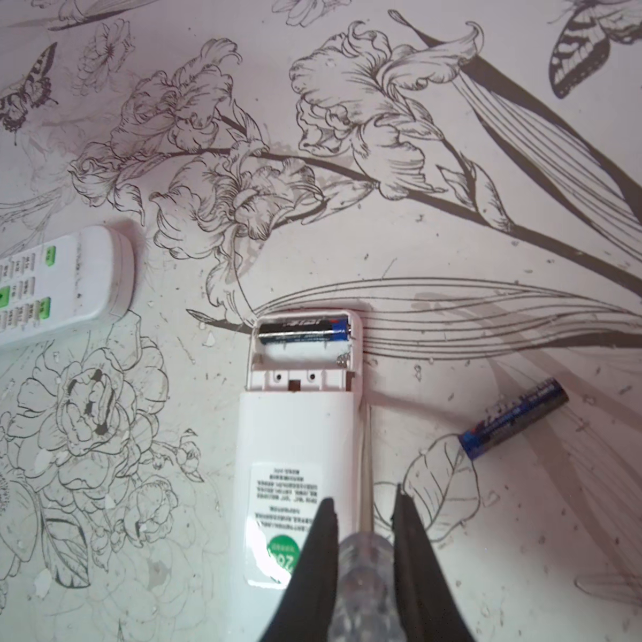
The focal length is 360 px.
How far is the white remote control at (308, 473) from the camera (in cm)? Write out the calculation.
True size ≈ 5.3 cm
Opposite edges: (235, 471), (361, 475)
Size in pixels = √((361 − 235)² + (475 − 471)²) = 126 px
Depth = focal length × true size / size in pixels = 360 × 5.3 / 126 = 15.1 cm
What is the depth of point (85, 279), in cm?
20.2
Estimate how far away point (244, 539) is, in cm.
14.6
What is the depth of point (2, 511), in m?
0.20
